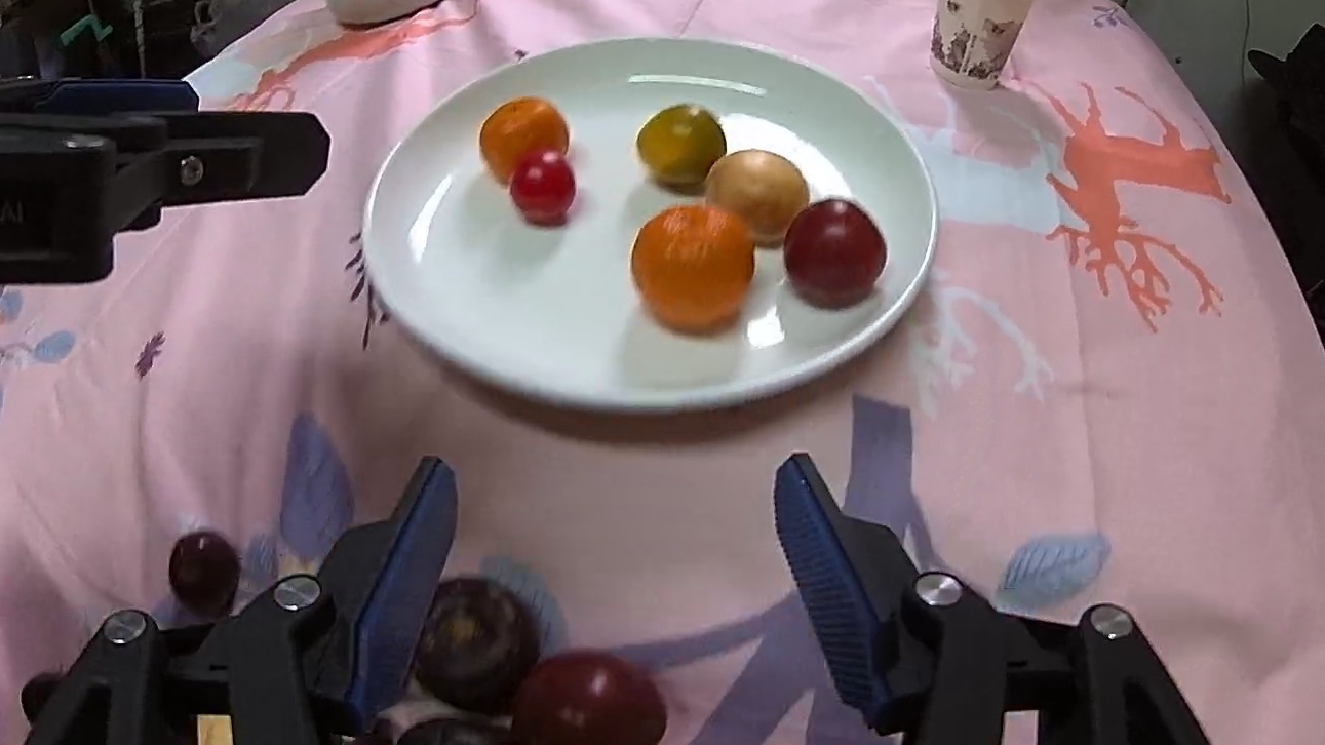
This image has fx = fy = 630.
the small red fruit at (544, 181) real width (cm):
2.9
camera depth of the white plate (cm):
25.6
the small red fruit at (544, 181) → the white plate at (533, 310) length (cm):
6.0
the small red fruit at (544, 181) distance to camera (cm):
27.4
